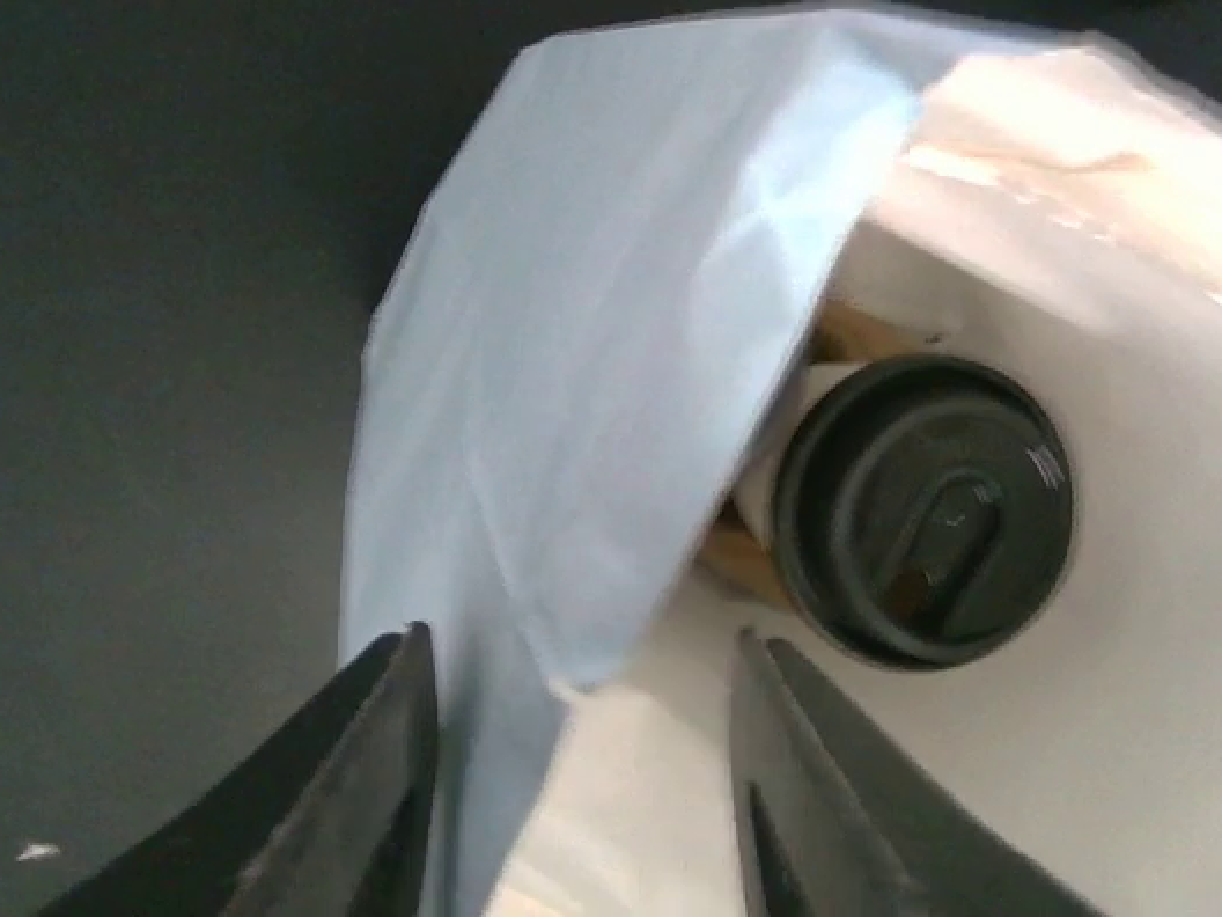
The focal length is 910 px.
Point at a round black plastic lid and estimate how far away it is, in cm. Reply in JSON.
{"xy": [924, 510], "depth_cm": 22.6}
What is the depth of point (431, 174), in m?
0.327
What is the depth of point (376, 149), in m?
0.321
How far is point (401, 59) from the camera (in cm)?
32.0
